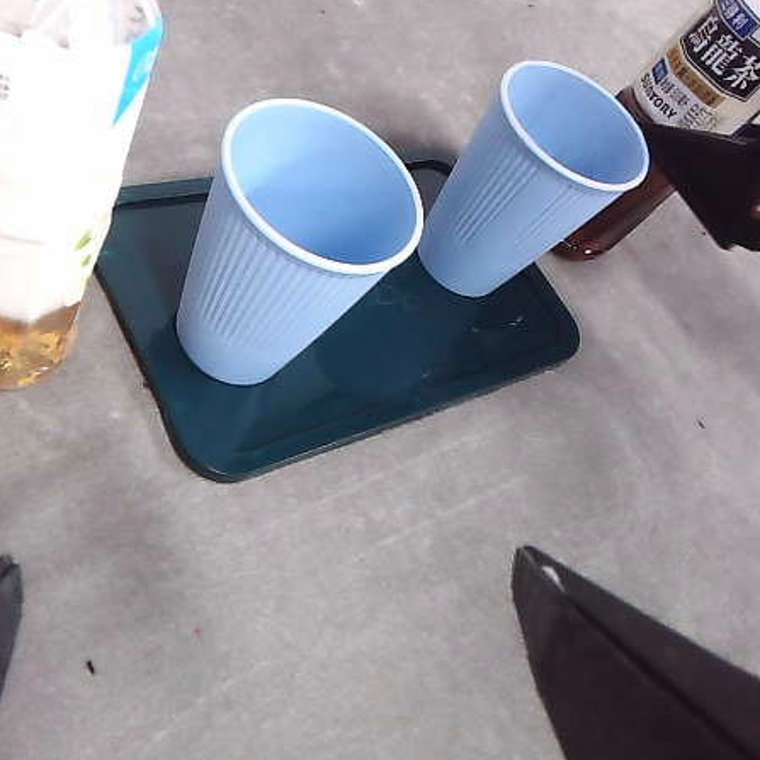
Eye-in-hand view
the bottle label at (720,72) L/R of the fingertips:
Right.
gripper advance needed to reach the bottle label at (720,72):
32.0 centimetres.
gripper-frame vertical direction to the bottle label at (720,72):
Up.
